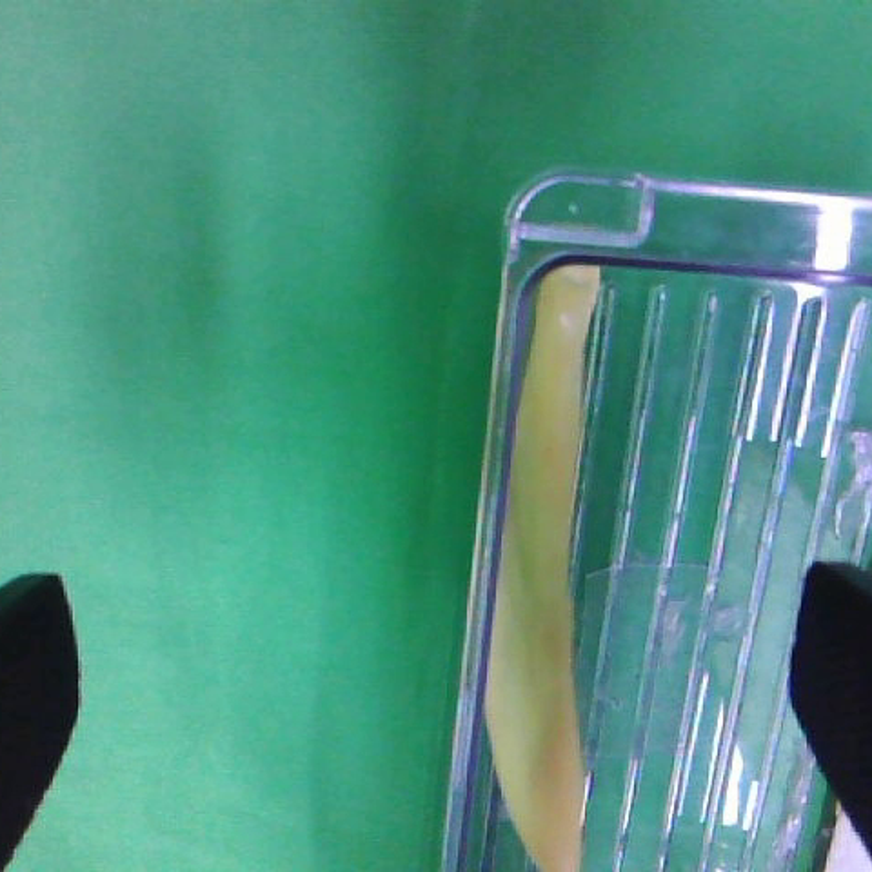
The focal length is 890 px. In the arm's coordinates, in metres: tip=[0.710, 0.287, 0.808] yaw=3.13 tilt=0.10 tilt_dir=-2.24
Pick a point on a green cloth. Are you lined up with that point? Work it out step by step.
Green cloth: pixel (180, 244)
Where the gripper would land: (406, 440)
Gap right in the image: about -0.046 m
Gap up in the image: about 0.041 m
Image right, in the arm's axes = (cos(yaw), sin(yaw)) = (cos(3.13), sin(3.13)) = (-1.000, 0.012)
Image up, in the arm's axes = (-sin(yaw), cos(yaw)) = (-0.012, -1.000)
Move = gap right * image right + gap up * image up = -0.046 * (-1.000, 0.012) + 0.041 * (-0.012, -1.000) = (0.046, -0.042) m
Target = tip + move = (0.710, 0.287) + (0.046, -0.042) = (0.756, 0.245) m
Length of the move = sqrt(0.046^2 + (-0.042)^2) = 0.062 m
Lined up (within 0.02 m)? 0.062 >= 0.02, so no
